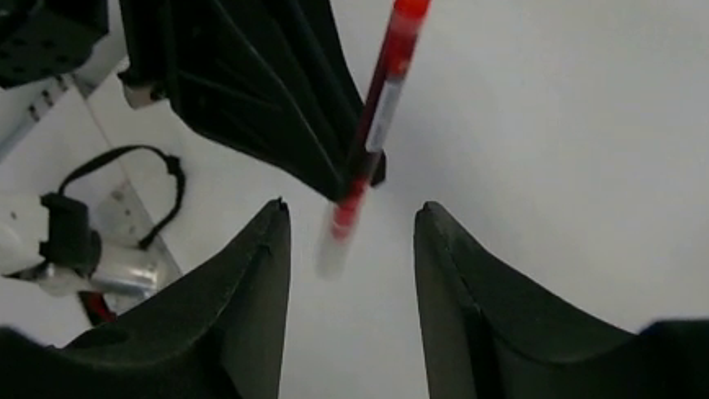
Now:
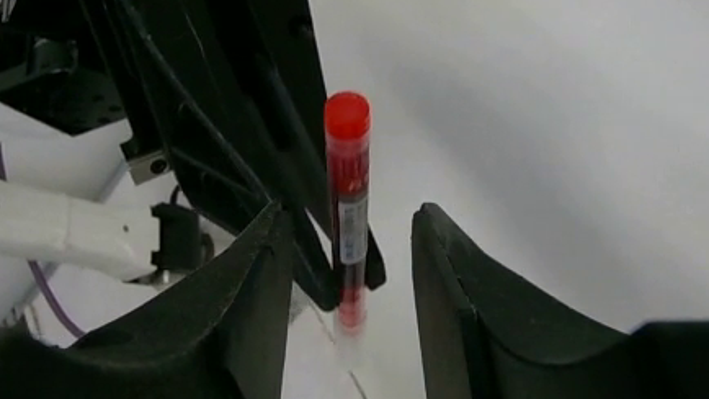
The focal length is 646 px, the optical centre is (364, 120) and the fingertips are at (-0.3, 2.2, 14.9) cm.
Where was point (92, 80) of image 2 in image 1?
[48, 25]
